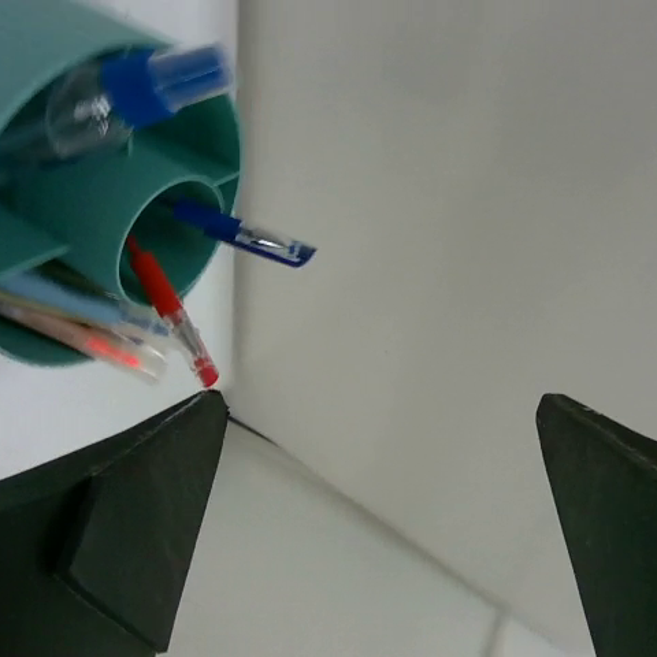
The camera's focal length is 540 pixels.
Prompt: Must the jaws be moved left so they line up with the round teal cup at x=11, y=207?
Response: Yes

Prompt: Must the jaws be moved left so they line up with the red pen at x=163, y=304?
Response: Yes

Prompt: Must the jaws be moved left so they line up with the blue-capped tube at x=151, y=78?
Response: Yes

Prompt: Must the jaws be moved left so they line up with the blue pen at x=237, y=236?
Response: Yes

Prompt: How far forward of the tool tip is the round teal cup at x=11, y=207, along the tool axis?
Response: 8.5cm

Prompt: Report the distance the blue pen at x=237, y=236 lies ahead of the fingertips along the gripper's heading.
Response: 10.3cm

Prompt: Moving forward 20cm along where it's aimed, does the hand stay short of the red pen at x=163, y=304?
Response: No

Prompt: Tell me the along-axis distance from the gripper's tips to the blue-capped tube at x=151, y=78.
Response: 8.8cm

